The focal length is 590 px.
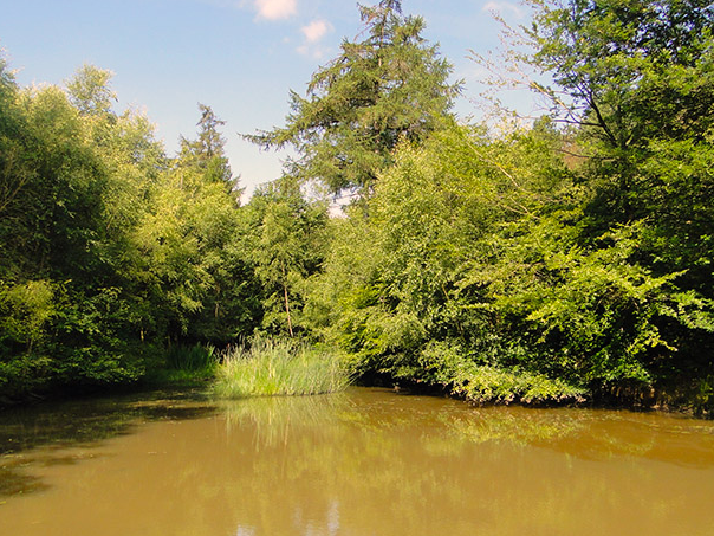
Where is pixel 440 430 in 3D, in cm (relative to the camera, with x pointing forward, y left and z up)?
(1066, -148, -288)

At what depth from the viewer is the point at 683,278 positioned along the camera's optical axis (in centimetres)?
1140

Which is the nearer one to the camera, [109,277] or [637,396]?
[637,396]

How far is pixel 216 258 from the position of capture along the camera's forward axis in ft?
71.5

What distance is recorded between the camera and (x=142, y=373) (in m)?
15.5

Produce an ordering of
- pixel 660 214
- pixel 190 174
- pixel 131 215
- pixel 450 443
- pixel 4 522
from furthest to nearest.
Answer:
pixel 190 174 → pixel 131 215 → pixel 660 214 → pixel 450 443 → pixel 4 522

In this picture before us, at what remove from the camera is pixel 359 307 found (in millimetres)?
15884

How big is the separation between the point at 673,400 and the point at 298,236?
1359 cm

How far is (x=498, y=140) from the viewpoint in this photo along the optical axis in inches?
577

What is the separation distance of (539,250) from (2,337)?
1103 cm

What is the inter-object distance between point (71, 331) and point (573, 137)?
42.7 feet

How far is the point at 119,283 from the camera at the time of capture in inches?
627

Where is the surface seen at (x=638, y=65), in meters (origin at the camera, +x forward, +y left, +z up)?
(10.57, -4.98, 3.58)

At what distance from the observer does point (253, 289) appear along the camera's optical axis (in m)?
23.1

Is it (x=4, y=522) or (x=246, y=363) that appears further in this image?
(x=246, y=363)

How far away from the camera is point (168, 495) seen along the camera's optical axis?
6610mm

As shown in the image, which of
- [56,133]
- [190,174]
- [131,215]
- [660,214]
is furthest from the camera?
[190,174]

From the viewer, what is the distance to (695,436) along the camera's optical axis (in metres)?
9.70

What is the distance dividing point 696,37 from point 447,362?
25.5 ft

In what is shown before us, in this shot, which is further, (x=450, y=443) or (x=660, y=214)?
(x=660, y=214)

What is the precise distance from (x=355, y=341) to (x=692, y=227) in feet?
28.1

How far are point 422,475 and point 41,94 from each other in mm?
12222

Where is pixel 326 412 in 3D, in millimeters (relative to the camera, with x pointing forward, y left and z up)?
(12830, 659, -3110)
